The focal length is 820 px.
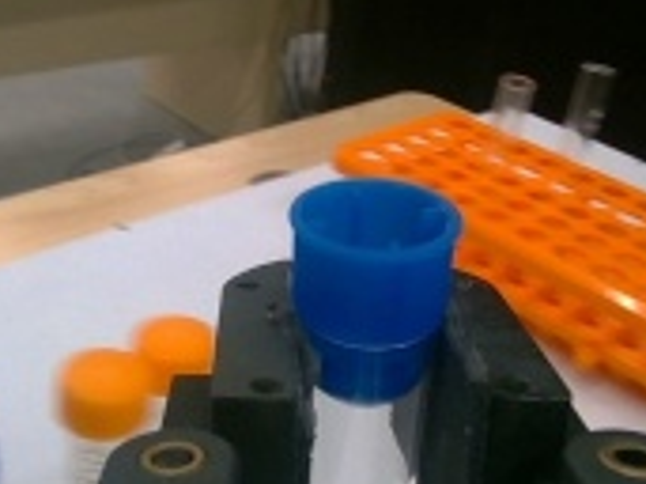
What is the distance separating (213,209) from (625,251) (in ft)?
0.789

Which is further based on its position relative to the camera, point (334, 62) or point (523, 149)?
point (334, 62)

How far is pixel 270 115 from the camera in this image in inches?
82.72

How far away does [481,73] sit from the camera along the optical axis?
1.476 metres

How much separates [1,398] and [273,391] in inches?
11.97

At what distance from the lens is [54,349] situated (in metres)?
0.381

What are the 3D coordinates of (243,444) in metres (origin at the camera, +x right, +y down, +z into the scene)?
(-0.008, 0.020, 0.080)

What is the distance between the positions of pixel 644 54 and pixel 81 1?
3.510 feet

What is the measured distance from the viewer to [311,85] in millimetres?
2090

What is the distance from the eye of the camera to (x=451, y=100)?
60.63 inches

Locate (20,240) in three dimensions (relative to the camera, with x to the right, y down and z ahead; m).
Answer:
(-0.187, -0.001, 0.497)

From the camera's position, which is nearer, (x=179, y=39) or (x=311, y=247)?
(x=311, y=247)

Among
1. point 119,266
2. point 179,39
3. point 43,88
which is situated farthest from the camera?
point 43,88

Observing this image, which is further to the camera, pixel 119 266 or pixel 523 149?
pixel 523 149

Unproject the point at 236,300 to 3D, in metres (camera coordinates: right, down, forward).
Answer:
(-0.011, 0.007, 0.103)

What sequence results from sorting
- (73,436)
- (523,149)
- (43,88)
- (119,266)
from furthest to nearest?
(43,88) > (523,149) > (119,266) > (73,436)

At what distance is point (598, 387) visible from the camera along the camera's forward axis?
16.11 inches

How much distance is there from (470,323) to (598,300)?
1.068ft

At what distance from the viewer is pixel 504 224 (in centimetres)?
44.2

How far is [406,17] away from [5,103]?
4.174 ft

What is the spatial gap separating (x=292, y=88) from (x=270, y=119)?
9.4 centimetres

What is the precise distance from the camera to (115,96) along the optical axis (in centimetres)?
243.6

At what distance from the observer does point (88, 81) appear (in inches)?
98.52
